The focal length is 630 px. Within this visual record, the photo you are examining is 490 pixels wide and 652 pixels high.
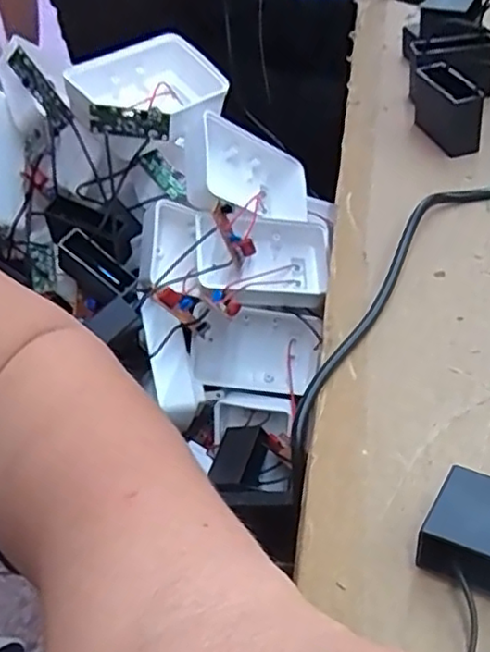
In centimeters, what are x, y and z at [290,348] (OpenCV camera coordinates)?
(3.6, 1.9, 47.6)

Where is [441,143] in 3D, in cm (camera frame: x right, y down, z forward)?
(11.2, -9.9, 36.8)

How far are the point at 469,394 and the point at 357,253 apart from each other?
0.334 ft

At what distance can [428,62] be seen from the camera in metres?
0.376

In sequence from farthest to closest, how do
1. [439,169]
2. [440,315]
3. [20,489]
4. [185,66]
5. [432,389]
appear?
1. [185,66]
2. [439,169]
3. [440,315]
4. [432,389]
5. [20,489]

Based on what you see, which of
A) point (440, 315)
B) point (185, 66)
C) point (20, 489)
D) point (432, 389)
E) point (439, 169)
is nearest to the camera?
point (20, 489)

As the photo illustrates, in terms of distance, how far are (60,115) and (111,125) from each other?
0.055m

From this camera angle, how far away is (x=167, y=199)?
0.450m

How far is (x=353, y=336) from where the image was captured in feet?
0.846

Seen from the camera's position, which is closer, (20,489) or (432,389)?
(20,489)

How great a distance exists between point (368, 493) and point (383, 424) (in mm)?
29

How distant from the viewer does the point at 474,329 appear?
0.250 metres

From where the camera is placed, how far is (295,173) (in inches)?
19.68

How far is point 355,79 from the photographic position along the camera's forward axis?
1.475ft

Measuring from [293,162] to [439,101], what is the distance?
0.152 m

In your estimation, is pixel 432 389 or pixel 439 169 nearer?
pixel 432 389

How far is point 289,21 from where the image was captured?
3.365ft

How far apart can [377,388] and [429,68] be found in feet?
0.707

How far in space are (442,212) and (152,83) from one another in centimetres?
23.9

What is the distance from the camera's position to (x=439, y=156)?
1.182 ft

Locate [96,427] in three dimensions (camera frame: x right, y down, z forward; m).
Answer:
(-0.044, 0.033, 0.203)

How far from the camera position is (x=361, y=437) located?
215mm

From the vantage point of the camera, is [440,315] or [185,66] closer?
[440,315]
